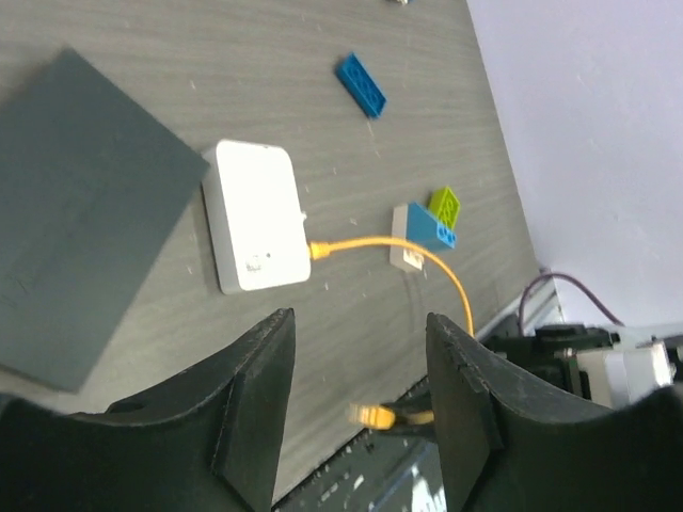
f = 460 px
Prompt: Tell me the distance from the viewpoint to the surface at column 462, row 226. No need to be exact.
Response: roughly 61 centimetres

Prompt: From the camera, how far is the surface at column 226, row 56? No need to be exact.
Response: roughly 37 centimetres

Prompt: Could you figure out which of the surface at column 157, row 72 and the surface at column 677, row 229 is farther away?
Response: the surface at column 677, row 229

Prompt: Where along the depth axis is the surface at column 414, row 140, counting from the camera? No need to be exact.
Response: roughly 55 centimetres

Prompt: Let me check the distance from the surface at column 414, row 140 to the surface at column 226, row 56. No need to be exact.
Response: roughly 26 centimetres

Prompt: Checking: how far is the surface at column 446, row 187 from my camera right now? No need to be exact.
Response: roughly 59 centimetres

